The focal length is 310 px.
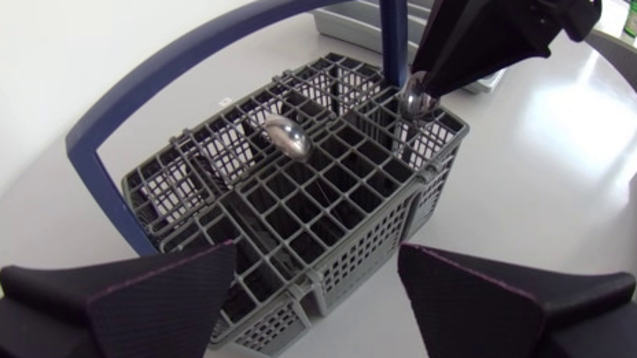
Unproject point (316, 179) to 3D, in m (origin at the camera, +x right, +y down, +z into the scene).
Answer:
(-0.001, 0.000, 0.183)

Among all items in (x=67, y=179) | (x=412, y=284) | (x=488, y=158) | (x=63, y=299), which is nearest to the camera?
(x=63, y=299)

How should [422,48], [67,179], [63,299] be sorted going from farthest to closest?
[67,179], [422,48], [63,299]

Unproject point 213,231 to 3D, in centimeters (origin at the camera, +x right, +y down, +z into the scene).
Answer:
(-6.0, 3.0, 16.9)

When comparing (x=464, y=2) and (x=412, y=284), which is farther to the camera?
(x=464, y=2)

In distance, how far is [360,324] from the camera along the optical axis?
0.782ft

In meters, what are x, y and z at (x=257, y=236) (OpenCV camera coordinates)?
(-0.034, 0.032, 0.168)

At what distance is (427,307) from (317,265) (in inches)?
3.06

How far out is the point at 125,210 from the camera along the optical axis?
0.411ft

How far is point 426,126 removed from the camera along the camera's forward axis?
202 millimetres

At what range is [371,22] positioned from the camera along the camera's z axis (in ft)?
1.706

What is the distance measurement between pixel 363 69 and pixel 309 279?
0.180 meters

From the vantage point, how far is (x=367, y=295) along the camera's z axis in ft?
0.832

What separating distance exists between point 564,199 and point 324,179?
310 mm

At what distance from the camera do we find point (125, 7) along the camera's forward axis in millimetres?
452

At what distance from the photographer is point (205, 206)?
17.6 centimetres

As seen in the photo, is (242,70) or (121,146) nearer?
(121,146)

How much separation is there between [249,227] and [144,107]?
412 mm

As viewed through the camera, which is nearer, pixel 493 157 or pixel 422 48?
pixel 422 48

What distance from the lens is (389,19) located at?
0.619ft

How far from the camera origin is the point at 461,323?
6.1 centimetres

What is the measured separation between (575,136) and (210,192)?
48.5 centimetres

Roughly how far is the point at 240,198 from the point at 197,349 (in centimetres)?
10.9
